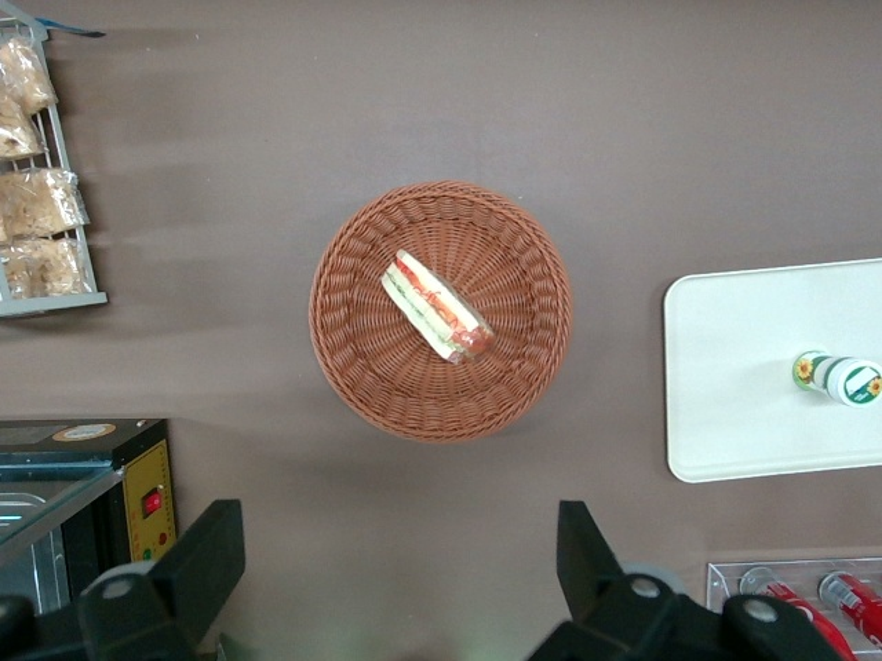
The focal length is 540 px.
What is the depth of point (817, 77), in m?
0.605
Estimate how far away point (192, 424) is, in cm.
64.8
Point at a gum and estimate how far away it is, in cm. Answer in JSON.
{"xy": [837, 376], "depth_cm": 57.0}
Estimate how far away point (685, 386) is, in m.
0.651
